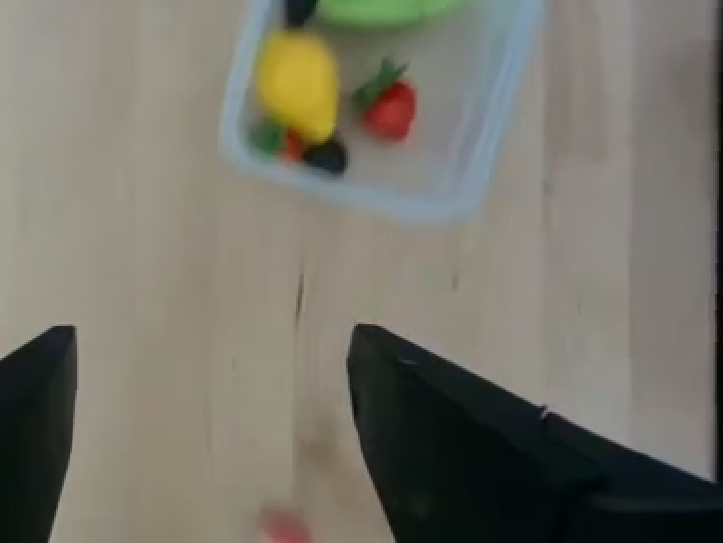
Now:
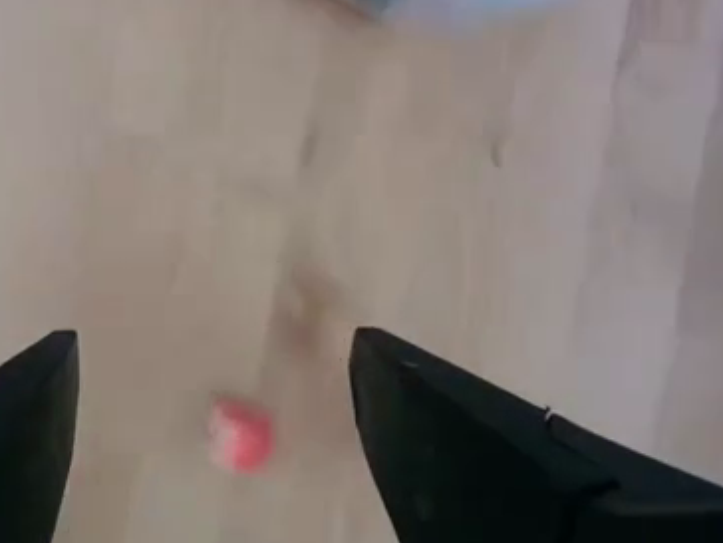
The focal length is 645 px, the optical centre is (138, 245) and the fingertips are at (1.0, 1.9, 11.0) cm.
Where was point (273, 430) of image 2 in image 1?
[311, 539]
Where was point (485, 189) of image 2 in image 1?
[451, 312]
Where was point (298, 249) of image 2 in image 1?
[306, 383]
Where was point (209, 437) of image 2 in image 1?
out of view
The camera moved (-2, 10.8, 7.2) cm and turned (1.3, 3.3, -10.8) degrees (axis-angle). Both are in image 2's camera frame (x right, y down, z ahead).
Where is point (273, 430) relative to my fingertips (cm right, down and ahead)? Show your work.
Match in image 1: (311, 539)
Lens distortion: small
Without the rotation = (311, 539) rotated by (-1.3, -3.3, 10.8) degrees = (214, 577)
Disparity in y = 577 - 430 = 147 px
Pixels from centre = 577 - 245 = 332 px
Depth = (focal length * move down - pixels from centre * move ahead) / disparity = (645 * 10.8 - 332 * 7.2) / 147 = (6966 - 2390.4) / 147 = 4575.6 / 147 = 31.1 cm
Right of the camera = (x - centre x) * depth / focal length = (273 - 138) * 31.1 / 645 = 6.5 cm
Down from the camera = (y - centre y) * depth / focal length = (430 - 245) * 31.1 / 645 = 8.9 cm
From the fingertips = (right, down, depth) - fingertips = (6.5, 8.9, 31.1) - (1.0, 1.9, 11.0) = (5.5, 7.0, 20.1) cm
Between the fingers? no
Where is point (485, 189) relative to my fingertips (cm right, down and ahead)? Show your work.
Match in image 1: (451, 312)
Lens distortion: small
Without the rotation = (451, 312) rotated by (-1.3, -3.3, 10.8) degrees = (389, 378)
Disparity in y = 378 - 189 = 189 px
Pixels from centre = 378 - 245 = 133 px
Depth = (focal length * move down - pixels from centre * move ahead) / disparity = (645 * 10.8 - 133 * 7.2) / 189 = (6966 - 957.6) / 189 = 6008.4 / 189 = 31.8 cm
Right of the camera: about 17.3 cm
Down from the camera: about -2.8 cm
From the fingertips = (right, down, depth) - fingertips = (17.3, -2.8, 31.8) - (1.0, 1.9, 11.0) = (16.3, -4.7, 20.8) cm
Between the fingers? no
